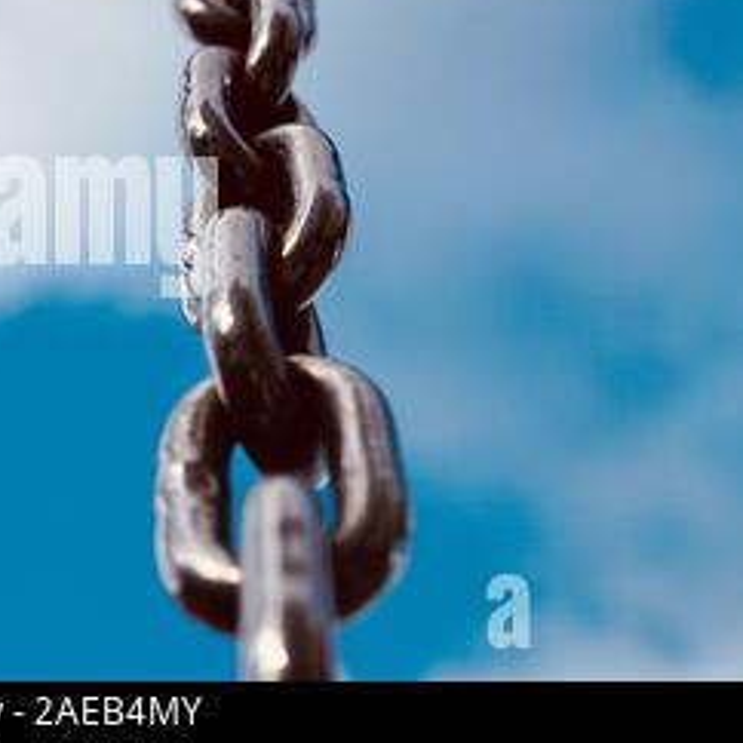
Measured side to side, is the dark metal link at column 348, row 474 larger than 4cm? True or false?
false

Tell me the distance from the viewpoint to the dark metal link at column 348, row 474.
approximately 27.1cm

